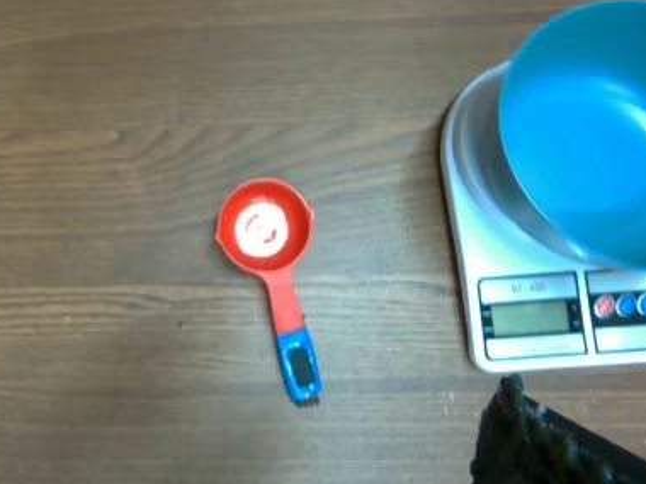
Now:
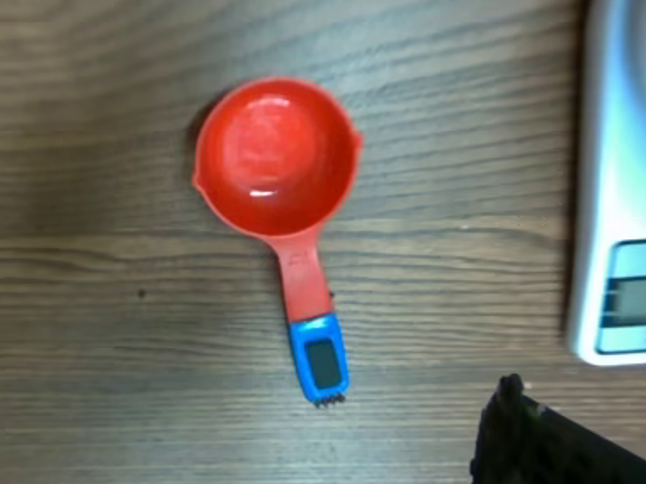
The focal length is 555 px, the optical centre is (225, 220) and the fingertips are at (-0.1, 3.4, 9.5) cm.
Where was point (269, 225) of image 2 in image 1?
[261, 264]
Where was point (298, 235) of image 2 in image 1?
[280, 270]
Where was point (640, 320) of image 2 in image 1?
[510, 334]
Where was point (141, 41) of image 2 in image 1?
[187, 171]
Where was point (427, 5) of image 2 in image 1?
[349, 153]
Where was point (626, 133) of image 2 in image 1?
[469, 211]
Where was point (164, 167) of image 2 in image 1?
[198, 242]
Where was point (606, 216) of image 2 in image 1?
[469, 261]
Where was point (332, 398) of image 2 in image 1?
[310, 400]
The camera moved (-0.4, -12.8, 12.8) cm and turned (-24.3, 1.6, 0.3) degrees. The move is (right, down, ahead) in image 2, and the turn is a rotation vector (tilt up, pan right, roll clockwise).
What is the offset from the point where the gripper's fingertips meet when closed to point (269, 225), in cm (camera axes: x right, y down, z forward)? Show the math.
In image 1: (261, 264)
Lens distortion: small
Corrected for the turn = (261, 264) rotated by (24.3, -1.6, -0.3) degrees = (246, 20)
Disparity in y = 20 - 225 = -205 px
Pixels from centre = 20 - 220 = -200 px
Depth = (focal length × move down - pixels from centre × move ahead) / disparity = (555 × (-12.8) - (-200) × 12.8) / (-205) = (-7104 - (-2560)) / (-205) = -4544 / (-205) = 22.2 cm
Right of the camera = (x - centre x) × depth / focal length = (269 - 225) × 22.2 / 555 = 1.8 cm
Down from the camera = (y - centre y) × depth / focal length = (225 - 220) × 22.2 / 555 = 0.2 cm
Offset = (right, down, depth) - fingertips = (1.8, 0.2, 22.2) - (-0.1, 3.4, 9.5) = (1.9, -3.2, 12.7) cm
Between the fingers? no
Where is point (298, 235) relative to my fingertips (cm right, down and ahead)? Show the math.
In image 1: (280, 270)
Lens distortion: small
Corrected for the turn = (280, 270) rotated by (24.3, -1.6, -0.3) degrees = (266, 27)
Disparity in y = 27 - 235 = -208 px
Pixels from centre = 27 - 220 = -193 px
Depth = (focal length × move down - pixels from centre × move ahead) / disparity = (555 × (-12.8) - (-193) × 12.8) / (-208) = (-7104 - (-2470.4)) / (-208) = -4633.6 / (-208) = 22.3 cm
Right of the camera = (x - centre x) × depth / focal length = (298 - 225) × 22.3 / 555 = 2.9 cm
Down from the camera = (y - centre y) × depth / focal length = (235 - 220) × 22.3 / 555 = 0.6 cm
Offset = (right, down, depth) - fingertips = (2.9, 0.6, 22.3) - (-0.1, 3.4, 9.5) = (3.0, -2.8, 12.8) cm
Between the fingers? no
